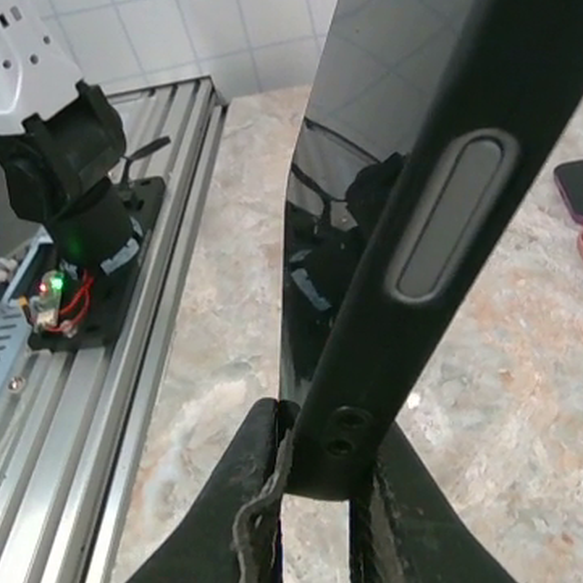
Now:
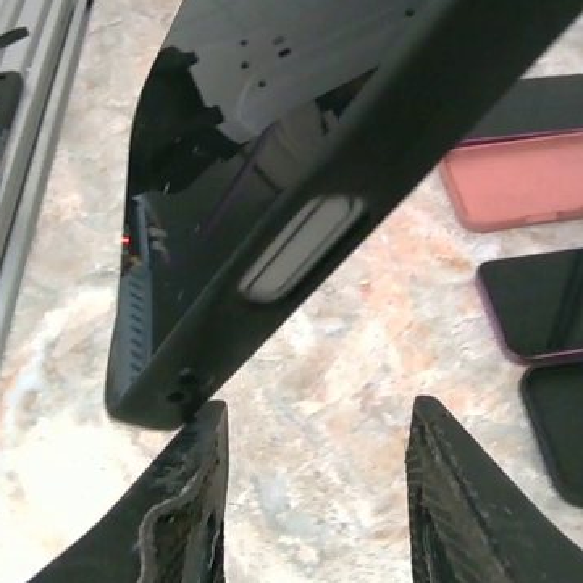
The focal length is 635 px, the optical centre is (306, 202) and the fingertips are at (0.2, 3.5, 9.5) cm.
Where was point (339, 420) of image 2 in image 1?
[484, 525]
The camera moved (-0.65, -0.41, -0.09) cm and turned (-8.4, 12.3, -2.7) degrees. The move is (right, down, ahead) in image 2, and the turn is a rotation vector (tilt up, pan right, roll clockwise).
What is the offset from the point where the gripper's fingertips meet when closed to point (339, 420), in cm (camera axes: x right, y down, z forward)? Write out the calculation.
In image 1: (484, 525)
Lens distortion: small, but there's too little parallax to triangulate reliably
Depth ~ 33.5 cm
Right of the camera = (x - centre x) * depth / focal length = (339 - 306) * 33.5 / 635 = 1.7 cm
Down from the camera = (y - centre y) * depth / focal length = (420 - 202) * 33.5 / 635 = 11.5 cm
From the fingertips = (right, down, depth) - fingertips = (1.7, 11.5, 33.5) - (0.2, 3.5, 9.5) = (1.5, 8.0, 24.0) cm
Between the fingers? no
